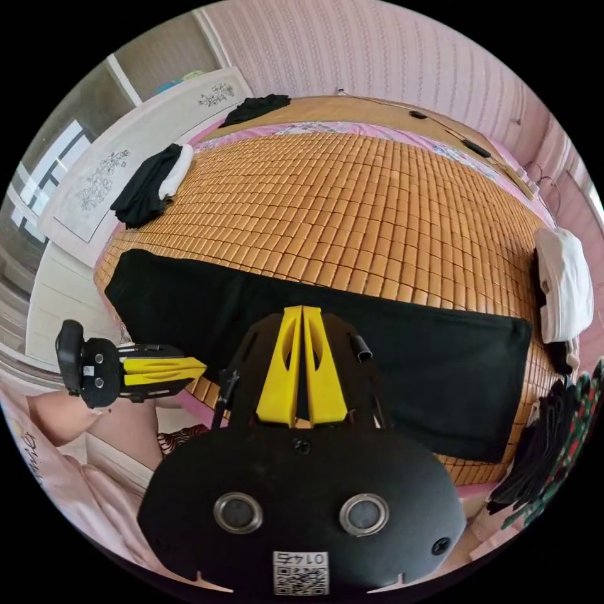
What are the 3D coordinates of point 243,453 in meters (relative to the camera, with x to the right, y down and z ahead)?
(-0.018, 0.044, 0.040)

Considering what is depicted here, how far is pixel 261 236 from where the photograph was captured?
25.4 centimetres

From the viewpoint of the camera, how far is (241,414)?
0.184 ft

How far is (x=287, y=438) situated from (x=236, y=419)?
0.021 metres

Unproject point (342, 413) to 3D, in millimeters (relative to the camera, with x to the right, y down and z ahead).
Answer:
(15, 39, 58)

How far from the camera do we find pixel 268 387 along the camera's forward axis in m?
0.067

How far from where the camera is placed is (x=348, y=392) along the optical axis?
0.065 m

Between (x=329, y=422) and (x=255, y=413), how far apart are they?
0.092ft

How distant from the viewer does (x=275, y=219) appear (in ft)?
0.839

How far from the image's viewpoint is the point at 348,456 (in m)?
0.040

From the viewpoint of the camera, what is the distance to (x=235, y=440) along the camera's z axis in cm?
4.4

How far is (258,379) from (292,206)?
0.900ft

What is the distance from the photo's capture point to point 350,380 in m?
0.069

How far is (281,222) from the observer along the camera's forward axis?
0.252 metres

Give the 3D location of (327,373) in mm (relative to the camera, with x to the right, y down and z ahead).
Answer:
(10, 28, 73)

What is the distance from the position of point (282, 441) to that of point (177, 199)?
60.5cm

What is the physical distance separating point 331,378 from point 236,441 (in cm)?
4.4
